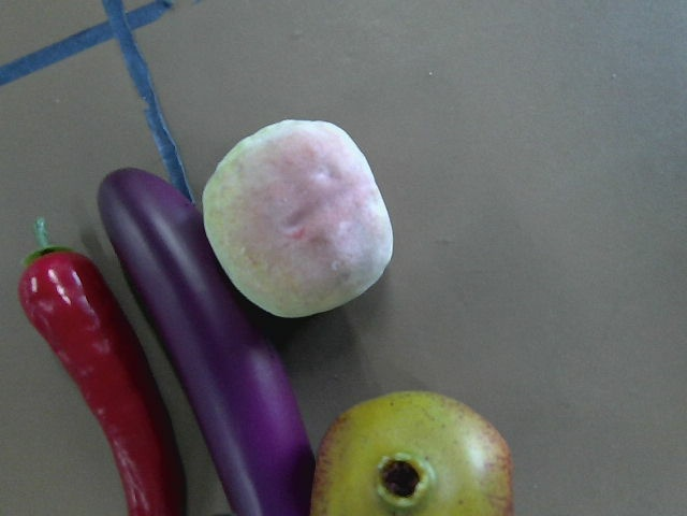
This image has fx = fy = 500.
Estimate the true distance between the point at (x=129, y=148) and the point at (x=397, y=238). Answer in inches. No need to be exact.
Answer: 6
Say how far the point at (x=493, y=147) is from the point at (x=511, y=446). Answer in inches. No need to be exact.
Answer: 6
Estimate the distance from the camera to the point at (x=332, y=146). Answer in inches. No need to be exact.
Answer: 7
How far from the point at (x=521, y=22) is the point at (x=332, y=146) in inches? No need to be exact.
Answer: 5
